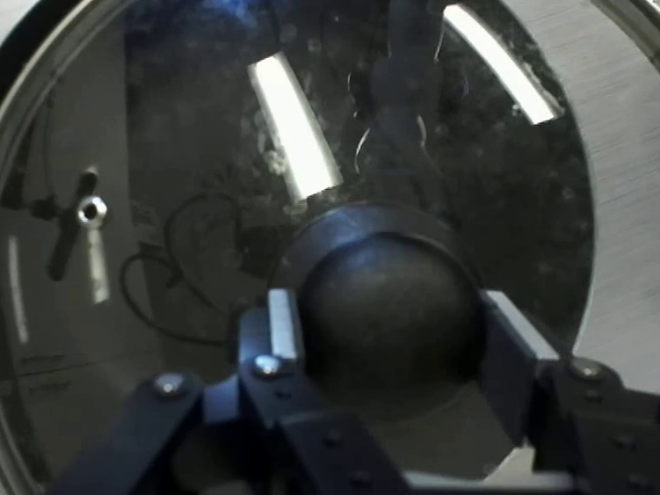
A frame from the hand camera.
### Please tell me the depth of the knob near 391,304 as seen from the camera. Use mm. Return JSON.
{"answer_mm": 151}

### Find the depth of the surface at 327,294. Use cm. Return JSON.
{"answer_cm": 15}

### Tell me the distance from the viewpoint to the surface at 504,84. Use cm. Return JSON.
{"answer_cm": 20}

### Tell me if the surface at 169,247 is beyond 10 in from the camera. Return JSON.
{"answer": false}

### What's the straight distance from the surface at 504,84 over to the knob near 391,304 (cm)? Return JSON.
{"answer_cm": 8}

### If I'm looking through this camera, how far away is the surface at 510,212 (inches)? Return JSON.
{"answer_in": 8}

